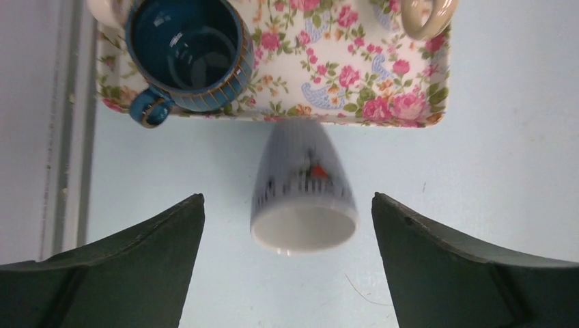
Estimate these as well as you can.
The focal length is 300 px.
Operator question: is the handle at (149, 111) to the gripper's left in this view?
Yes

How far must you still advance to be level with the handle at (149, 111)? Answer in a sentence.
The remaining forward travel before the fingers are even with the handle at (149, 111) is 7.6 cm.

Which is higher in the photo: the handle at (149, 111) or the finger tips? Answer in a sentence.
The handle at (149, 111) is higher in the photo.

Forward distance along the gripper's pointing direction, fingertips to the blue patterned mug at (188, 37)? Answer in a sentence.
To be level with the blue patterned mug at (188, 37), the gripper must still advance 14.3 cm.

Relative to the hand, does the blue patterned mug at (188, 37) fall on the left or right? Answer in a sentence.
For alignment with the blue patterned mug at (188, 37), the direction of travel is left.

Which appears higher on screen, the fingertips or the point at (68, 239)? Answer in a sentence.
In the frame, the fingertips appear higher than the point at (68, 239).

